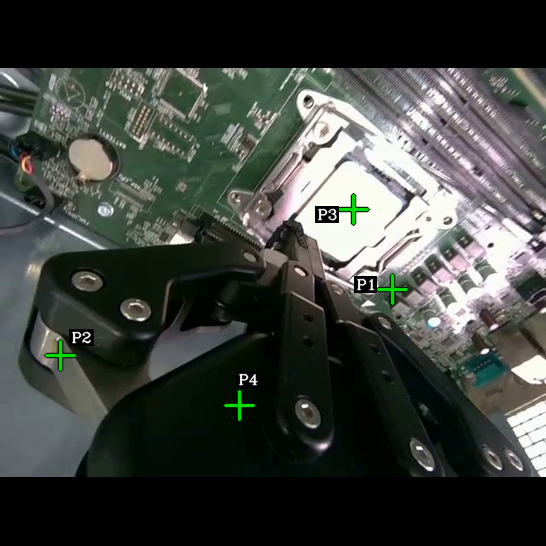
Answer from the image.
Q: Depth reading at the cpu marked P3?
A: It's roughly 16.5 cm from the lens.
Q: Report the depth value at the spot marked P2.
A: Its depth is about 7.4 cm.
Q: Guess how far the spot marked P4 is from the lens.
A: About 6.8 cm.
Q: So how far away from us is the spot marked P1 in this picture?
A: Estimated at 20.3 cm.
